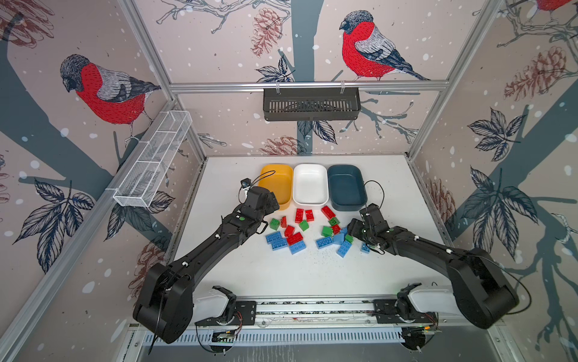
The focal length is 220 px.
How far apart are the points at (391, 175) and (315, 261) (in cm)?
61.0
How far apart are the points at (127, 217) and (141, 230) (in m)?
0.087
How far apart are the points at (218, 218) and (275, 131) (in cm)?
52.1
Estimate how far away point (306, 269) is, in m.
0.847
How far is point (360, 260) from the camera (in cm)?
87.4
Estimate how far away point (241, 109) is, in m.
1.065
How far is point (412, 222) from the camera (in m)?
0.975
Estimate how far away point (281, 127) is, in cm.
114.1
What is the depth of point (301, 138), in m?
1.203
